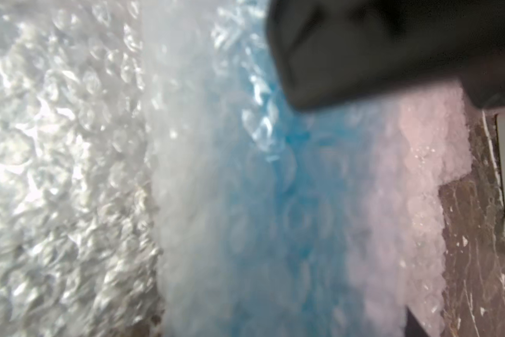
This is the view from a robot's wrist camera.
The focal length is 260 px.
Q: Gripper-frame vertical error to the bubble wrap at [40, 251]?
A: Up: 2.6 cm.
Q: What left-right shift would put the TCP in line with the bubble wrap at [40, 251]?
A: Left: 7.5 cm.
